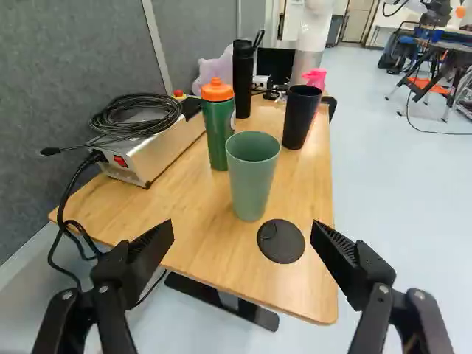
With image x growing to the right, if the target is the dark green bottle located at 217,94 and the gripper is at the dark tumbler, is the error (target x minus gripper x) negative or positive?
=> negative
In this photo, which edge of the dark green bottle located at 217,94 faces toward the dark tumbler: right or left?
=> right
